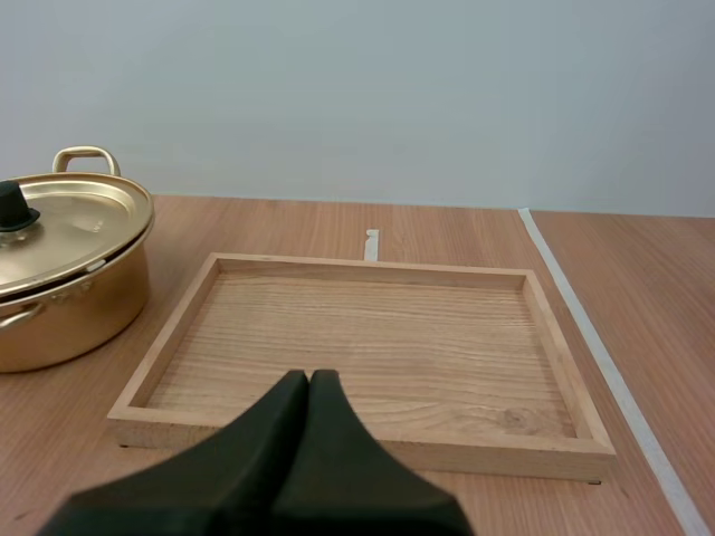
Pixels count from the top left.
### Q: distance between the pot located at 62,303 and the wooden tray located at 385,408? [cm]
19.9

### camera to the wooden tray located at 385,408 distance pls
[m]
0.251

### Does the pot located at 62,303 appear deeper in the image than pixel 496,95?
No

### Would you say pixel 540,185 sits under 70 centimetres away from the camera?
Yes

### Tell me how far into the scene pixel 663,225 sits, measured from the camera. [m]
0.449

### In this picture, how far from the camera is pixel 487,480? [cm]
22.4

